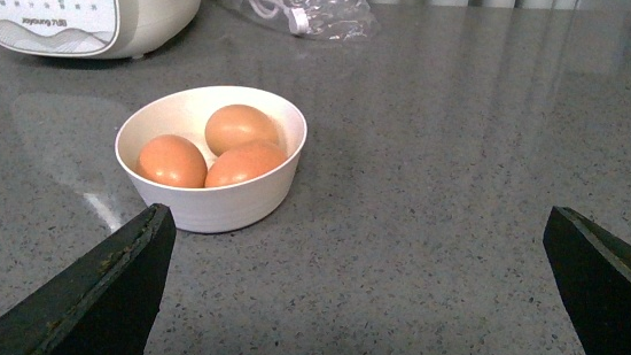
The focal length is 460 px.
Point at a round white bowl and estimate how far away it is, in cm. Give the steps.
Location: (233, 207)
Edge pixels: (117, 159), (298, 159)
Span in the image = 298 - 117 = 181 px
Actual span: about 10.6 cm
Depth = focal length * actual span / span in the image = 460 * 10.6 / 181 = 26.9 cm
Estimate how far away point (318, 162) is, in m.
0.342
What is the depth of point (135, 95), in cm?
43.0
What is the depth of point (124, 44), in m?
0.455
